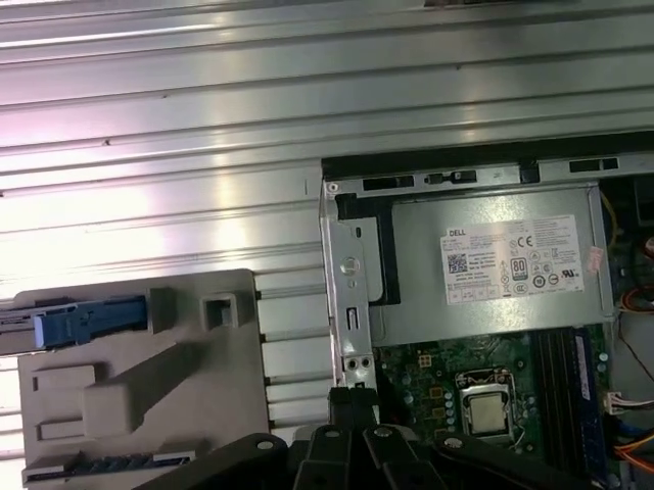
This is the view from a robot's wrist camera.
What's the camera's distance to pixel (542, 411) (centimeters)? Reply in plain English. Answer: Looking through the camera, pixel (542, 411) is about 35.8cm away.
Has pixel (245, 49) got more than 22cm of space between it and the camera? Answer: yes
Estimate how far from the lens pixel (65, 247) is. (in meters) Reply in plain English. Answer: From where the picture was taken, pixel (65, 247) is about 0.374m away.
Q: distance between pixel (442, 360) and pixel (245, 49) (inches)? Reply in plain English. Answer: The real-world distance between pixel (442, 360) and pixel (245, 49) is approximately 13.5in.
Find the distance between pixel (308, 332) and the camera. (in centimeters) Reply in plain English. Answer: In this image, the depth of pixel (308, 332) is roughly 37.3cm.
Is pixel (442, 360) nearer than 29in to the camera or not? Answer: yes
